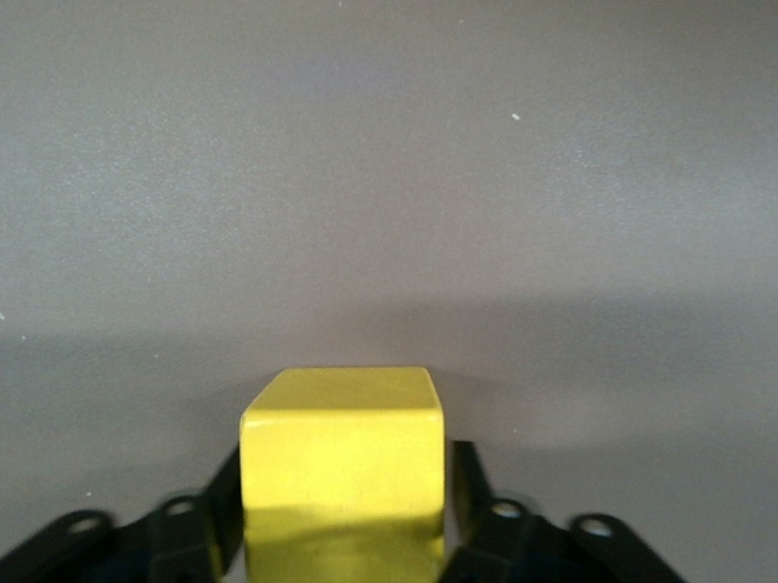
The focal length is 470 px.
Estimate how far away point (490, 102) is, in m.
0.154
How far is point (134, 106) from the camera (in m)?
0.151
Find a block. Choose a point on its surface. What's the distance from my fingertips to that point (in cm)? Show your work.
Where the fingertips would meet: at (361, 464), depth: about 16.4 cm
Block: at (342, 443), depth: about 11.5 cm
Ahead = object depth - fingertip depth = 11.5 - 16.4 = -4.9 cm
Right of the fingertips: about -0.1 cm
Down from the fingertips: about -2.3 cm
Straight-line distance = sqrt(ahead^2 + right^2 + down^2) = sqrt((-4.9)^2 + (-0.1)^2 + (-2.3)^2) = 5.4 cm
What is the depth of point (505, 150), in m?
0.155
